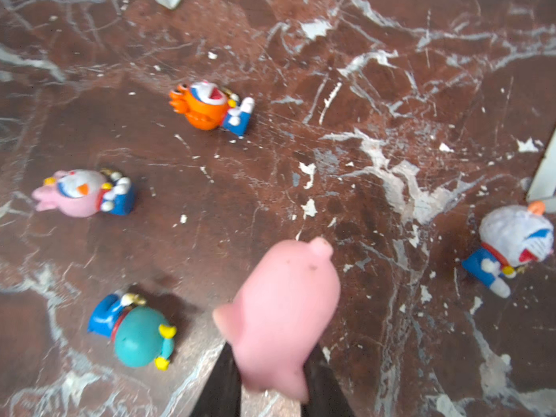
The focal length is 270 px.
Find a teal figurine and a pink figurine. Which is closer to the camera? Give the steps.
Teal figurine: at (138, 329), depth ≈ 14.6 cm
Pink figurine: at (273, 323), depth ≈ 7.7 cm
Comparison: 7.7 < 14.6
Closer to the camera: pink figurine
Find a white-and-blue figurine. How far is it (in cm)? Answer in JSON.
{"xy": [514, 230], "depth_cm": 13.7}
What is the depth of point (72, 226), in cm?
18.4
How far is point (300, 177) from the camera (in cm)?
17.8
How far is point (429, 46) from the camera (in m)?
0.188
